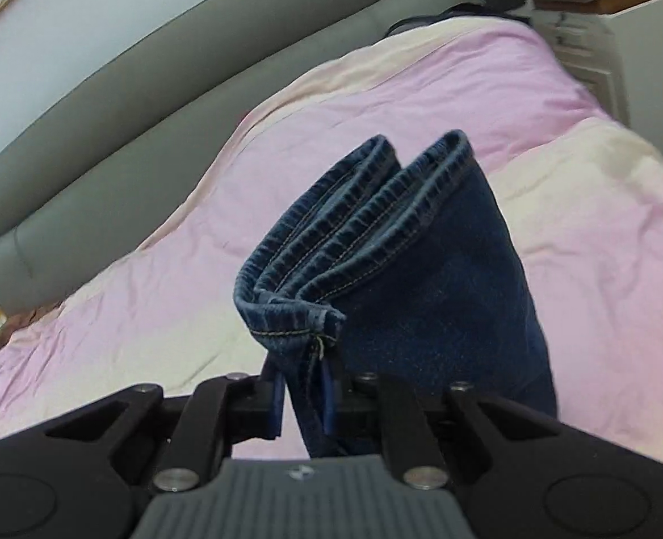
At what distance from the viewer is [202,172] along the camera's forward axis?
1030 mm

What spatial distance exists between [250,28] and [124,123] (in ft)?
1.42

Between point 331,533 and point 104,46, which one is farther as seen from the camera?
point 104,46

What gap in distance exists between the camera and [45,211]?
1056mm

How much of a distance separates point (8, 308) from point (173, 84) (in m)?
0.98

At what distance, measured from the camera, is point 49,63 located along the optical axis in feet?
3.17

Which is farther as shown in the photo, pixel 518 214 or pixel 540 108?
pixel 540 108

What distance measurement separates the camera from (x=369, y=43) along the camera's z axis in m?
0.98

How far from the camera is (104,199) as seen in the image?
3.422 ft

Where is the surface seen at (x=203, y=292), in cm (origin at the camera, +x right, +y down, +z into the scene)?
(-23.0, 4.3, 73.5)

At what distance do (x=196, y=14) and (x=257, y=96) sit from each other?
305 mm

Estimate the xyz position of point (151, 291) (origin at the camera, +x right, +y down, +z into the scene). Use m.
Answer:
(-0.364, 0.046, 0.799)

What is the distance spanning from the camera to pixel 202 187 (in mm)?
995

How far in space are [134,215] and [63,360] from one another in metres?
0.45

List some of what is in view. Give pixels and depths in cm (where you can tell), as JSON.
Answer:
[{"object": "grey padded headboard", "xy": [194, 61], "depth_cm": 97.9}, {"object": "stacked hems", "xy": [365, 226]}]

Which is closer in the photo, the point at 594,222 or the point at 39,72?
the point at 594,222

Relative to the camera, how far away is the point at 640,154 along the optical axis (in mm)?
562

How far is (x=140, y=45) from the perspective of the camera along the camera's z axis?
37.73 inches
